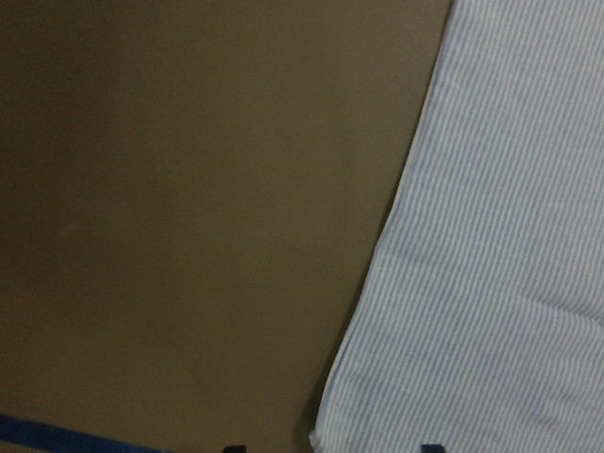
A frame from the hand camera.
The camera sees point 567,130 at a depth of 7.0 inches.
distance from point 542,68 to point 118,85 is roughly 6.4 inches
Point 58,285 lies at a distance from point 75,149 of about 1.9 inches.
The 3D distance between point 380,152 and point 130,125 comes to 3.7 inches.
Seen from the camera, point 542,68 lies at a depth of 6.9 inches.
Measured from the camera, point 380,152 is 6.7 inches away.
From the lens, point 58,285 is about 6.2 inches away.
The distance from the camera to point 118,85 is 6.2 inches.
